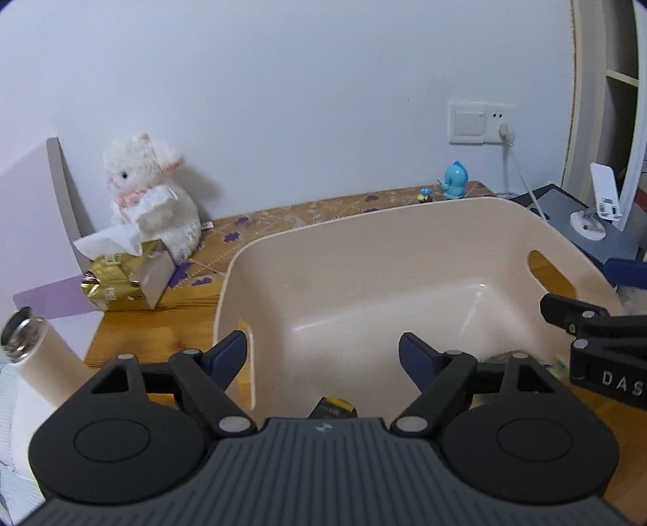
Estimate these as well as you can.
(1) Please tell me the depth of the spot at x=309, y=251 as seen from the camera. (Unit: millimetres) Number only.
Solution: 288
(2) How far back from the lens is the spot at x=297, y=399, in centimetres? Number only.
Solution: 26.4
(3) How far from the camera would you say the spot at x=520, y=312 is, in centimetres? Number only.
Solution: 28.6
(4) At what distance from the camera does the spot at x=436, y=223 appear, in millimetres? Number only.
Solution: 295
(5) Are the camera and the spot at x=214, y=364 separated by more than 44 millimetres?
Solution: yes
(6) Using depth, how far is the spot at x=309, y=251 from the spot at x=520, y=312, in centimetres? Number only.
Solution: 24.5
